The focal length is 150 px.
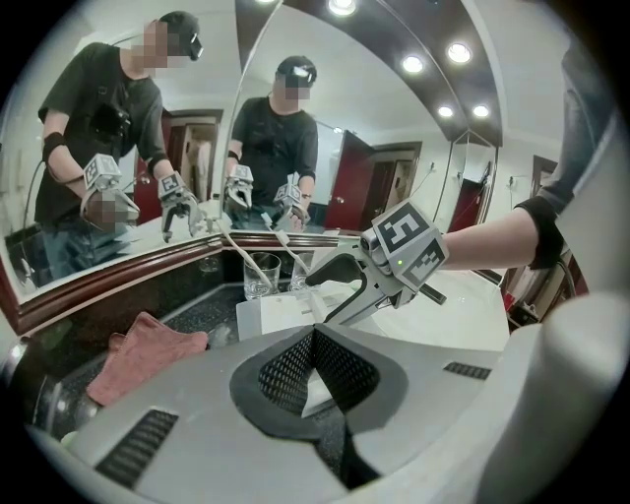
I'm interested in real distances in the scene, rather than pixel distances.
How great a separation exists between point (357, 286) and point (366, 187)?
6.658ft

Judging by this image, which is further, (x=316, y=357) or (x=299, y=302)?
(x=299, y=302)

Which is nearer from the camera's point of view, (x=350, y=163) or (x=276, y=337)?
(x=276, y=337)

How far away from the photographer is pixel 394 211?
6.86 inches

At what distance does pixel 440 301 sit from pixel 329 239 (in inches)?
18.32

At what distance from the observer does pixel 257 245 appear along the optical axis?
1.049 feet

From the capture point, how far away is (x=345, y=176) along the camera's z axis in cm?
172.4

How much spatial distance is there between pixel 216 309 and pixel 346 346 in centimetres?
28.7

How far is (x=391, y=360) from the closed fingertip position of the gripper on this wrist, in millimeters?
65

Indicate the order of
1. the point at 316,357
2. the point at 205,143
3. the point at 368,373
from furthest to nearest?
the point at 205,143 > the point at 316,357 > the point at 368,373

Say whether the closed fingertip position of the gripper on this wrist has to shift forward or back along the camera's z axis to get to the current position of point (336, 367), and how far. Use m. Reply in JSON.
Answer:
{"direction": "back", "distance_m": 0.037}

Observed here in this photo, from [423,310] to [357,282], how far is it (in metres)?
0.237

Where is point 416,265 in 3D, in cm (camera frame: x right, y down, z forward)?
(11.3, 1.8, 13.7)

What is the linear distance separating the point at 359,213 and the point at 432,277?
165.8 cm

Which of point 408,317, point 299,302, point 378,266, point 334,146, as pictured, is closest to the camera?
point 378,266

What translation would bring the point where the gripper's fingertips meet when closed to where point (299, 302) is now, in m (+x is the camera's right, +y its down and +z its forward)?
(-0.027, 0.045, 0.149)

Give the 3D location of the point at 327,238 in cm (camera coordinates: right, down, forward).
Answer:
(4.8, -2.8, 41.1)

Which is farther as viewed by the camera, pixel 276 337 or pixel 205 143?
pixel 205 143

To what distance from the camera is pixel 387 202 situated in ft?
8.816

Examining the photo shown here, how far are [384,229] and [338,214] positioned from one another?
1.805 metres

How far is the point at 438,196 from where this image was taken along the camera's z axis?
3.925 ft

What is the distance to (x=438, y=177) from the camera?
116.5 cm

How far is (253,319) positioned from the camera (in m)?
0.218

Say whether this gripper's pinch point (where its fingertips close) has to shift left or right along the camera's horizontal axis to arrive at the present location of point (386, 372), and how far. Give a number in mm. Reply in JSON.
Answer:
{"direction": "right", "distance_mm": 22}

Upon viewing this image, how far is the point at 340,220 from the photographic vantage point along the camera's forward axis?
6.458ft

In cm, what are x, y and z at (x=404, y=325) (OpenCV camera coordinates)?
(23.4, 19.1, 30.9)

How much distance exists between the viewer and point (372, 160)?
1.881 metres
